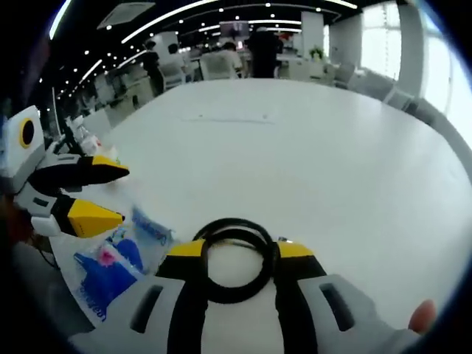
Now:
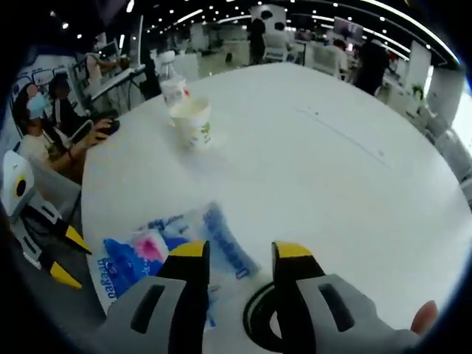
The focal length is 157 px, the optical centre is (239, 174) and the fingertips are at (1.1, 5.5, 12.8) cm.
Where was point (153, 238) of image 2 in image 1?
[109, 250]
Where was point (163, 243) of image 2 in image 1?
[117, 253]
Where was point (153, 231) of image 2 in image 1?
[108, 247]
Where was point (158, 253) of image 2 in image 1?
[118, 262]
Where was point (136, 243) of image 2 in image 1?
[97, 256]
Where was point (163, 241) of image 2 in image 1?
[117, 251]
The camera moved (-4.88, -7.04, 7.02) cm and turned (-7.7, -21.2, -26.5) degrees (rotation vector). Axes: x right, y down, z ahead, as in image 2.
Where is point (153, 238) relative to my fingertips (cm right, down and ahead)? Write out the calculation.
Same point in image 1: (109, 250)
Lens distortion: too large to triangulate
Depth ≈ 15.5 cm
Right of the camera ≈ -10.1 cm
Down from the camera ≈ 7.6 cm
From the fingertips = (right, down, depth) - fingertips = (-10.1, 7.6, 15.5) - (1.1, 5.5, 12.8) = (-11.2, 2.1, 2.7) cm
Is that point where the fingertips would close? no
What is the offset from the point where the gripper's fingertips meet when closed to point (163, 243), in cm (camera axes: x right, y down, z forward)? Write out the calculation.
Same point in image 1: (117, 253)
Lens distortion: too large to triangulate
Depth ≈ 15.8 cm
Right of the camera ≈ -9.0 cm
Down from the camera ≈ 8.2 cm
From the fingertips = (right, down, depth) - fingertips = (-9.0, 8.2, 15.8) - (1.1, 5.5, 12.8) = (-10.1, 2.7, 3.0) cm
Is that point where the fingertips would close? no
